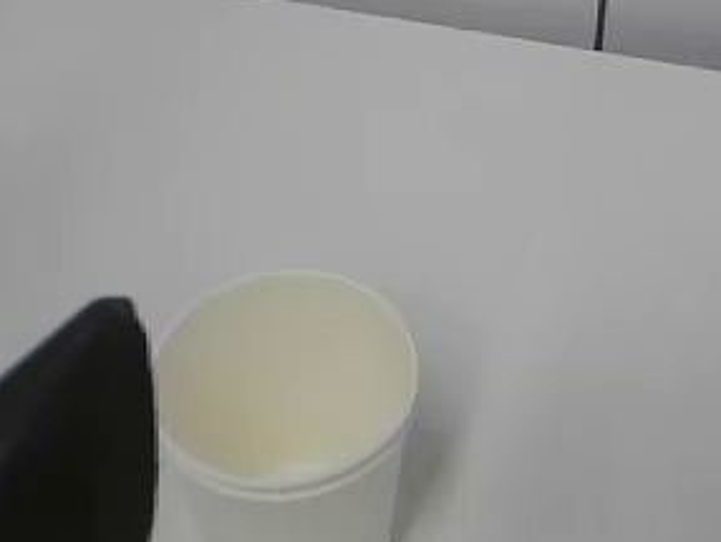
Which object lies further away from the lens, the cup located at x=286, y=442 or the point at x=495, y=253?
The point at x=495, y=253.
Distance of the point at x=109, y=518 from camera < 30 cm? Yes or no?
Yes.
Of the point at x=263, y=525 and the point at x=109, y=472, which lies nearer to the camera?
The point at x=109, y=472.
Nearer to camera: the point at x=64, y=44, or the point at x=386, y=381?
The point at x=386, y=381.
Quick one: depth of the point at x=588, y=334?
About 47.1 cm.
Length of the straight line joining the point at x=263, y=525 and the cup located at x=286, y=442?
About 8.4 cm.
